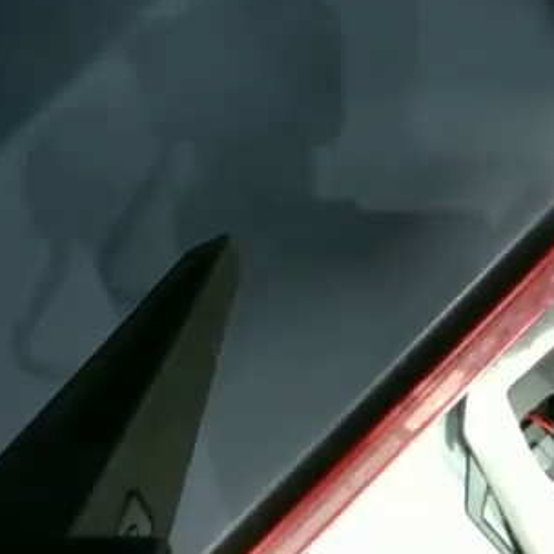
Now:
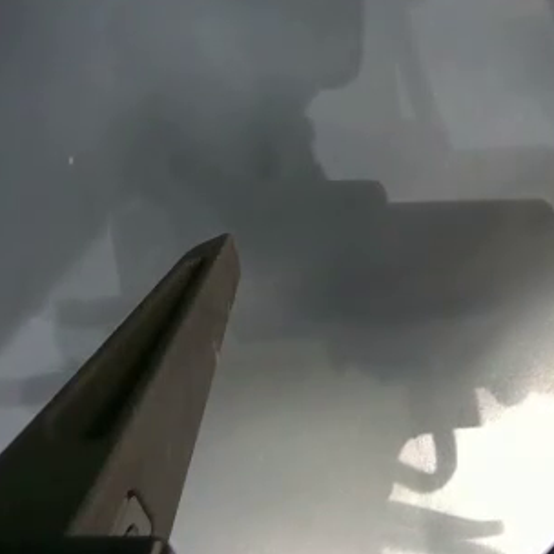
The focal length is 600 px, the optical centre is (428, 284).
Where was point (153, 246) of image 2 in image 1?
[224, 9]
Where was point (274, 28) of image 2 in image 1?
out of view
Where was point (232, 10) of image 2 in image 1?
out of view
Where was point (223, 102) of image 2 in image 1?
out of view
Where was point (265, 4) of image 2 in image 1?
out of view
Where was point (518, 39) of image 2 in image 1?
out of view
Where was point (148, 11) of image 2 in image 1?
out of view
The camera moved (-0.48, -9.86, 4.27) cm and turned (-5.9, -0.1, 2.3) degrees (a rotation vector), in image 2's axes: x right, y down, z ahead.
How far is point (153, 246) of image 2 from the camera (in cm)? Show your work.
Match in image 1: (224, 9)
Lens distortion: small
With the camera's turn undone = (224, 9) rotated by (5.9, 0.1, -2.3) degrees = (201, -60)
Parallax in y = -60 − 246 = -306 px
Pixels from centre = -60 − 284 = -344 px
Depth = (focal length × move down − pixels from centre × move ahead) / parallax = (600 × (-9.86) − (-344) × 4.27) / (-306) = (-5916 − (-1468.88)) / (-306) = -4447.12 / (-306) = 14.5 cm
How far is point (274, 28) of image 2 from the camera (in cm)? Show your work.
Match in image 1: out of view, so can't triangulate
Depth by eye ≈ 14.0 cm
